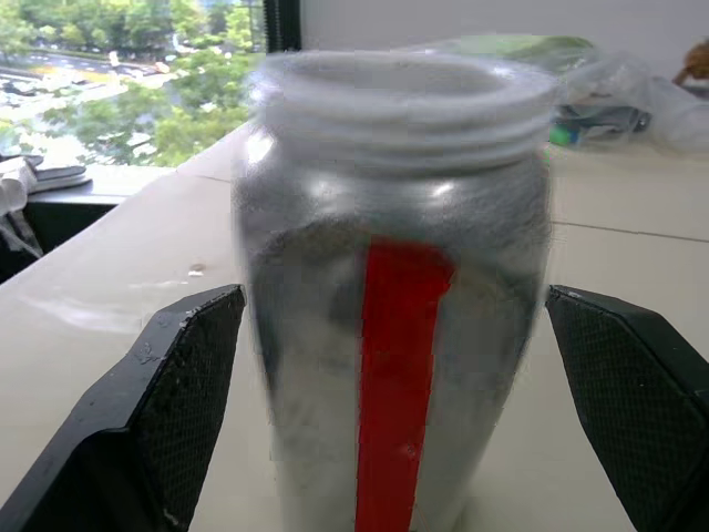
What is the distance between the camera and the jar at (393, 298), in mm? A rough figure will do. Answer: 64 mm
